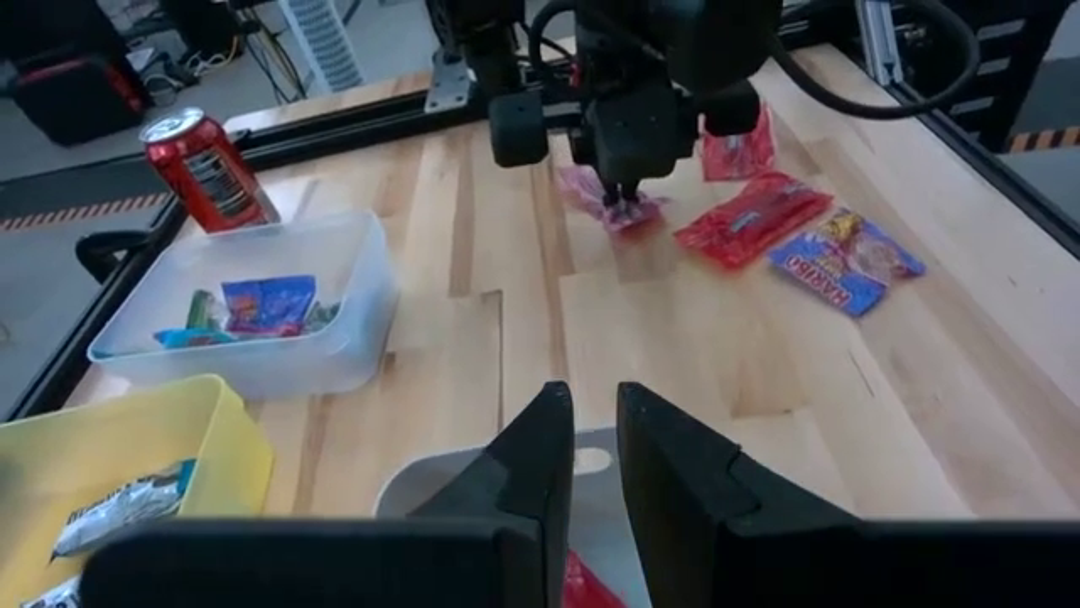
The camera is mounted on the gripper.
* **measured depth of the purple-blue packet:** 36.2 centimeters
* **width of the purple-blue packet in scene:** 6.8 centimeters
